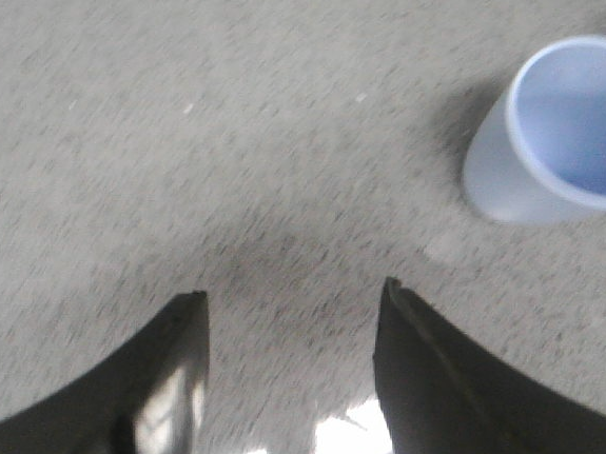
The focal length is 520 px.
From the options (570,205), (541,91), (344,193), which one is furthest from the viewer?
(344,193)

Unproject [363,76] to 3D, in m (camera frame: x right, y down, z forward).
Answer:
(0.040, -0.099, 0.338)

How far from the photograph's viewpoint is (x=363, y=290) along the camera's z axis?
12.23 inches

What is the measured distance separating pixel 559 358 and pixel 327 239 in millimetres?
148

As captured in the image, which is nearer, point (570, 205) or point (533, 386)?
point (533, 386)

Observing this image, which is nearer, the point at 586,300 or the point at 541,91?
the point at 541,91

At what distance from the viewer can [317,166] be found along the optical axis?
1.067ft

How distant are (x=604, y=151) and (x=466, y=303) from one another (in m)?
0.110

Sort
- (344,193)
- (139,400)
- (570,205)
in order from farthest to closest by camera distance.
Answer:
(344,193) > (570,205) > (139,400)

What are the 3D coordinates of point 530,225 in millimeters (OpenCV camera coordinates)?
(138, -1, 319)

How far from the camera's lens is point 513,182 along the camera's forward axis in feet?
0.775

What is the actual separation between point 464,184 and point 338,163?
7.6 centimetres

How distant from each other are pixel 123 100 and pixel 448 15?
22.4 centimetres

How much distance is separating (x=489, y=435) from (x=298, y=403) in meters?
0.239

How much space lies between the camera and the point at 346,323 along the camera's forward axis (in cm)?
30.7

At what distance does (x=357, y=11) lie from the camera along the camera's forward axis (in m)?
0.347

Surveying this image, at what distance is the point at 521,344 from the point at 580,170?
0.104 metres

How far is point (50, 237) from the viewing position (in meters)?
0.313

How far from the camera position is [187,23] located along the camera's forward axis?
1.126 ft

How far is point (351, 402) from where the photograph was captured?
29.8 cm

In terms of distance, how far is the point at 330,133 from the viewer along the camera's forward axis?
330 mm

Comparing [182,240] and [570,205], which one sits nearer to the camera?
[570,205]

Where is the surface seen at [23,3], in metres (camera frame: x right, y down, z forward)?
(-0.190, -0.152, 0.344)
